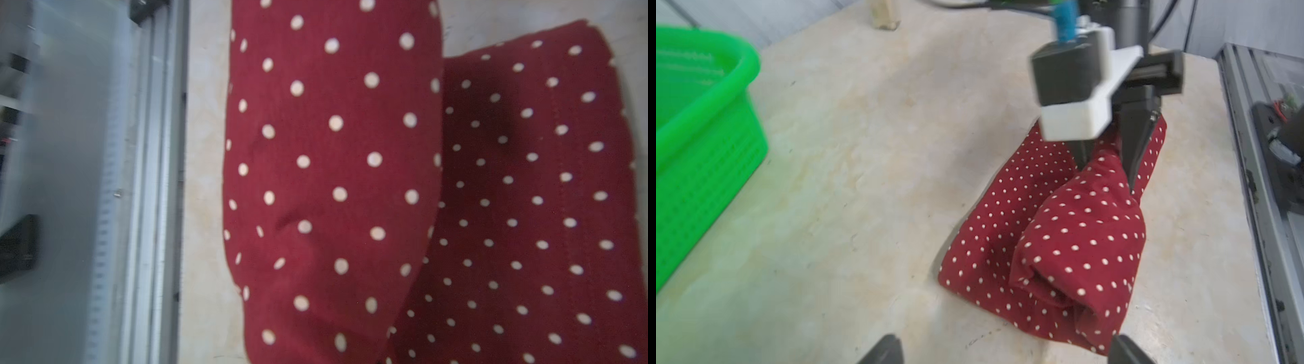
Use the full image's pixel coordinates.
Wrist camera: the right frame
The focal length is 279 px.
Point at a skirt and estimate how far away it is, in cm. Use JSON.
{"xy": [1076, 232], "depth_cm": 16.2}
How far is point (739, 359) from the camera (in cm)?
18.3
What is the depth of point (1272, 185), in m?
0.315
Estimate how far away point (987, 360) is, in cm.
19.3
